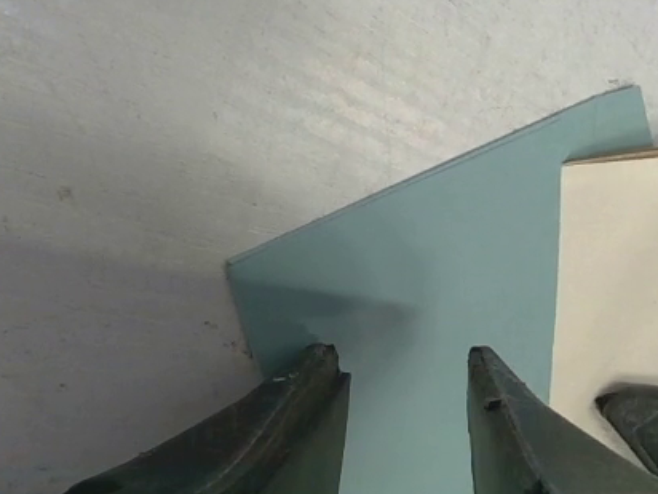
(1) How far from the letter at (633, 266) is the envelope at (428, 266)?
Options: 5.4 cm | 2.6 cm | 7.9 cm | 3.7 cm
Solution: 7.9 cm
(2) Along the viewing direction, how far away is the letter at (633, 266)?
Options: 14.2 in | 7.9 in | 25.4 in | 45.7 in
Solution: 7.9 in
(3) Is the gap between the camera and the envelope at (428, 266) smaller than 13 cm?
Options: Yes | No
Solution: No
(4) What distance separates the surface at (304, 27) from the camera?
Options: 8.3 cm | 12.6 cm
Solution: 12.6 cm
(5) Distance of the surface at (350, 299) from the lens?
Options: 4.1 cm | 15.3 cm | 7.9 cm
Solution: 15.3 cm
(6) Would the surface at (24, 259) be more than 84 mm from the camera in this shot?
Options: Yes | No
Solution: Yes
